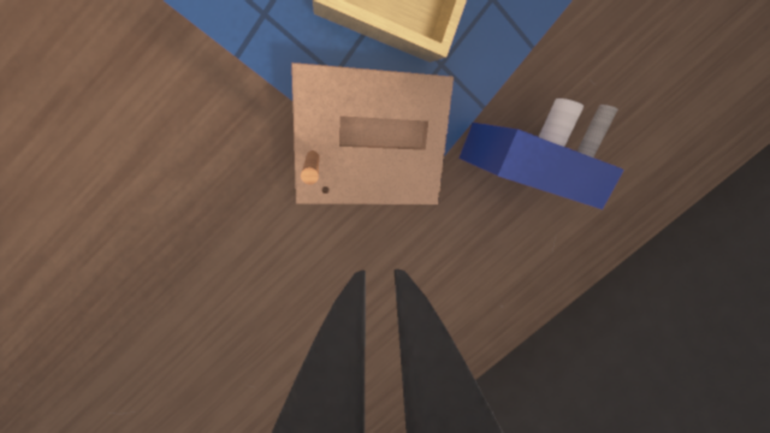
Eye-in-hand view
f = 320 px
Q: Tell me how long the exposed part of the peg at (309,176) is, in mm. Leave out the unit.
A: 53
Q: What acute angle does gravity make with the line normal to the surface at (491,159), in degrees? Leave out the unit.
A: 90
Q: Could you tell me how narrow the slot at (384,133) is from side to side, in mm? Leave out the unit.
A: 18
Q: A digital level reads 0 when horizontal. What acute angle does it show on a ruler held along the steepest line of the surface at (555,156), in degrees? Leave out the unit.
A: 0
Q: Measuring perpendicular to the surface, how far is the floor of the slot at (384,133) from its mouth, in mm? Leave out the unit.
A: 9
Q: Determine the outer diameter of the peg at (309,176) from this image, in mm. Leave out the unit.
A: 8
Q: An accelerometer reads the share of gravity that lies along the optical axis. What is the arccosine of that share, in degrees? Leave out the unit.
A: 23
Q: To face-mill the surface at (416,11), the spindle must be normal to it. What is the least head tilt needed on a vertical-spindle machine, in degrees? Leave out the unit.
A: 0
